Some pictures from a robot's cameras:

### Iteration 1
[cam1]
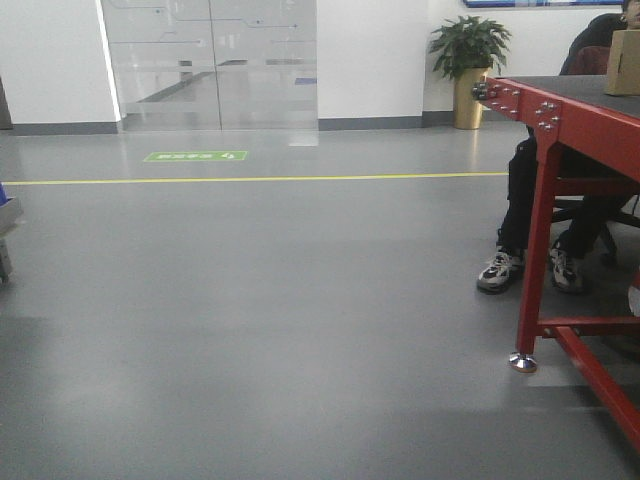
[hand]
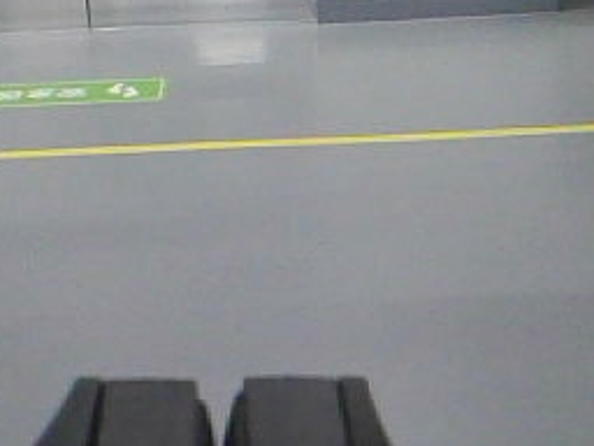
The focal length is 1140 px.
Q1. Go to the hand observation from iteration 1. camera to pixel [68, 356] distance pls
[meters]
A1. 2.01 m

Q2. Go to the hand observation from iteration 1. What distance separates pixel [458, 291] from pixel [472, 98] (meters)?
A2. 1.24 m


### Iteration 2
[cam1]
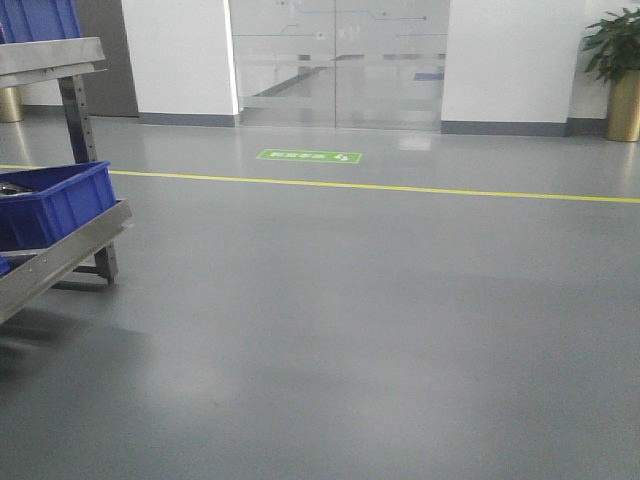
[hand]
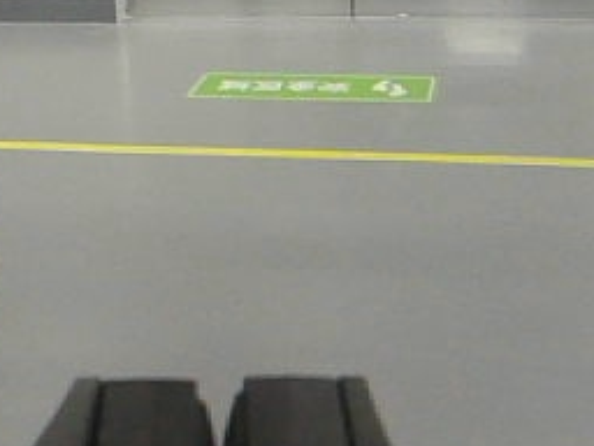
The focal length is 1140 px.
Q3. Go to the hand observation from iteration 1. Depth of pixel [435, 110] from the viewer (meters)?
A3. 3.26 m

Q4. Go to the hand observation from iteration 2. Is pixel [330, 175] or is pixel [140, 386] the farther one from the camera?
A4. pixel [330, 175]

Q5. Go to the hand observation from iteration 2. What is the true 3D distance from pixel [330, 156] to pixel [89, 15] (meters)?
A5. 1.72 m

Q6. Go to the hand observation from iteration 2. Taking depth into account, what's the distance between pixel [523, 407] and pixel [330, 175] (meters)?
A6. 1.04 m

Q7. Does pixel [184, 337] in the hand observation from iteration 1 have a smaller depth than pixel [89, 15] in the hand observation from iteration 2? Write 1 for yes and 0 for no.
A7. 1

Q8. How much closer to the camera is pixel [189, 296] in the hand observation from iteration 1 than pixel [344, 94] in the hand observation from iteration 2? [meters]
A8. 1.11 m

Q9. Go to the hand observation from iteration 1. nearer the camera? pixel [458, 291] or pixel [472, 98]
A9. pixel [458, 291]

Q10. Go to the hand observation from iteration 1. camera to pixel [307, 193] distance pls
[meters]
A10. 2.69 m

